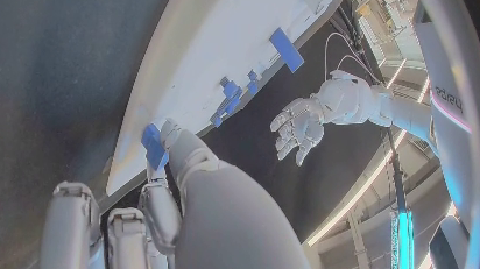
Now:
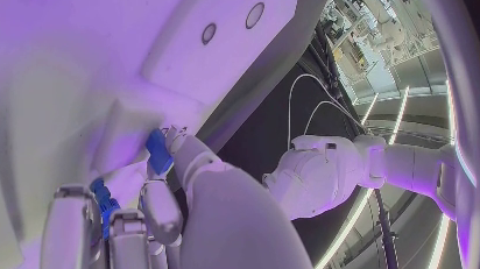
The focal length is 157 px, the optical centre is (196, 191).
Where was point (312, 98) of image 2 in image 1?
[339, 53]
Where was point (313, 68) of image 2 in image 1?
[341, 25]
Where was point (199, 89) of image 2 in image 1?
[290, 39]
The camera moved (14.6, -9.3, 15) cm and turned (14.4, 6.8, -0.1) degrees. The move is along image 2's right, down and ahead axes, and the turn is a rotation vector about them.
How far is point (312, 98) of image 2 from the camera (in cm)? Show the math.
Match in image 1: (339, 53)
Lens distortion: too large to triangulate
Depth by eye ≈ 54.5 cm
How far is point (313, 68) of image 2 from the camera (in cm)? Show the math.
Match in image 1: (341, 25)
Lens distortion: too large to triangulate
Depth by eye ≈ 48.1 cm
